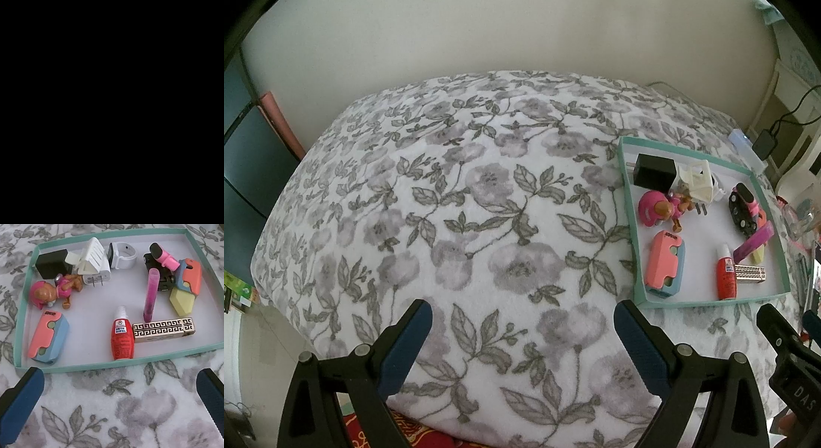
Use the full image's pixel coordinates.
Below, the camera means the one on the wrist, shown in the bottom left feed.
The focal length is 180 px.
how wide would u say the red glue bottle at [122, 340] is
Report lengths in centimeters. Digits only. 2.7
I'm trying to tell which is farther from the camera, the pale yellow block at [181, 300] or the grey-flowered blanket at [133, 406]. pale yellow block
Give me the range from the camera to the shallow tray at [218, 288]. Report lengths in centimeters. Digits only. 25.0
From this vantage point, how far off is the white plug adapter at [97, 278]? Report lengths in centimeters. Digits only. 27.3
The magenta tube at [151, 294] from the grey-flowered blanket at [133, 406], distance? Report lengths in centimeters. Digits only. 13.0
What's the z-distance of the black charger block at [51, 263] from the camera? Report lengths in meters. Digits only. 0.263
